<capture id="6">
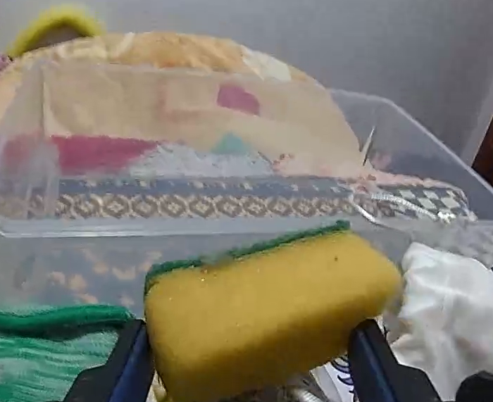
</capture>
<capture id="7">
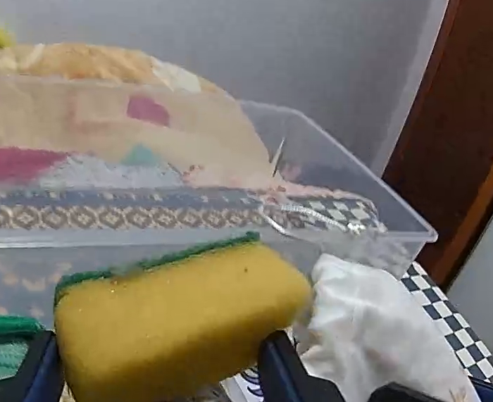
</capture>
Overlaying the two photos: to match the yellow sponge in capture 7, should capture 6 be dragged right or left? Left.
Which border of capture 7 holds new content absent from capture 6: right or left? Right.
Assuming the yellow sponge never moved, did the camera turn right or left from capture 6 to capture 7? Right.
